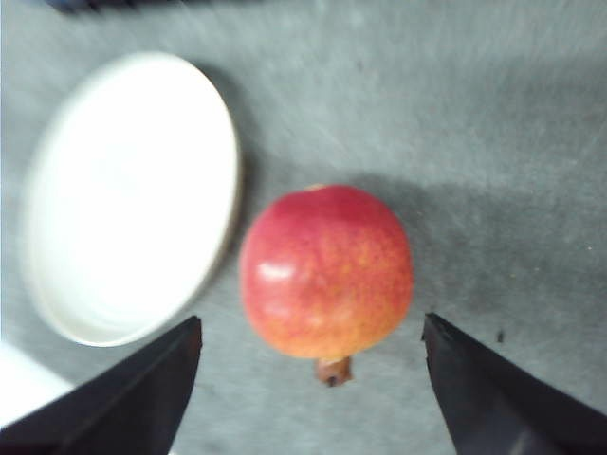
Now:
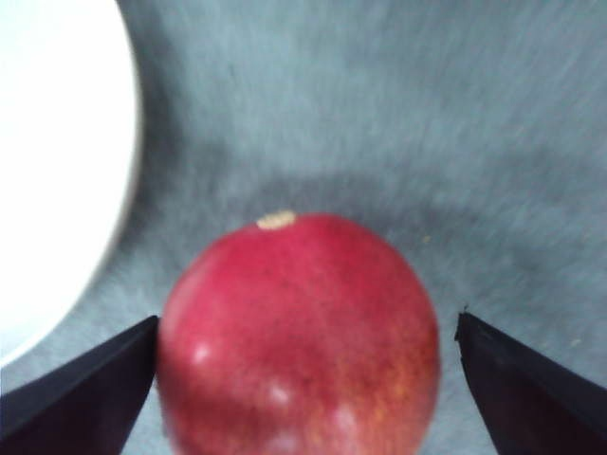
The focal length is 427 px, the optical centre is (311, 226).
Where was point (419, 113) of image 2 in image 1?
[405, 134]
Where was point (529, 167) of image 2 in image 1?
[481, 153]
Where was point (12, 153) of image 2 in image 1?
[175, 203]
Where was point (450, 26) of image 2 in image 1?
[418, 79]
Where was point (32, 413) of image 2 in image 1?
on the gripper
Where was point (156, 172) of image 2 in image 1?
[253, 200]
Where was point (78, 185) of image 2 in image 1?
[210, 214]
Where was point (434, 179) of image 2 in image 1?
[420, 173]
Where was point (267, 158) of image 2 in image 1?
[316, 180]
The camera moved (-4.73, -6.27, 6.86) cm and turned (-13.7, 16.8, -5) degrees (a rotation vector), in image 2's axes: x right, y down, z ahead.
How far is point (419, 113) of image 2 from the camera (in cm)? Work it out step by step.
Match in image 1: (405, 134)
Lens distortion: small
Without the rotation = (405, 134) rotated by (13.7, -16.8, 5) degrees = (293, 26)
Parallax in x = 293 - 419 = -126 px
Pixels from centre = 293 - 311 = -18 px
Depth = (focal length × move right - pixels from centre × move ahead) / parallax = (427 × (-4.73) - (-18) × 6.86) / (-126) = (-2019.71 - (-123.48)) / (-126) = -1896.23 / (-126) = 15.0 cm
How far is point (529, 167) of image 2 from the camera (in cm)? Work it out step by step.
Match in image 1: (481, 153)
Lens distortion: small
Without the rotation = (481, 153) rotated by (13.7, -16.8, 5) degrees = (364, 61)
Parallax in x = 364 - 529 = -165 px
Pixels from centre = 364 - 311 = 53 px
Depth = (focal length × move right - pixels from centre × move ahead) / parallax = (427 × (-4.73) - 53 × 6.86) / (-165) = (-2019.71 - 363.58) / (-165) = -2383.29 / (-165) = 14.4 cm
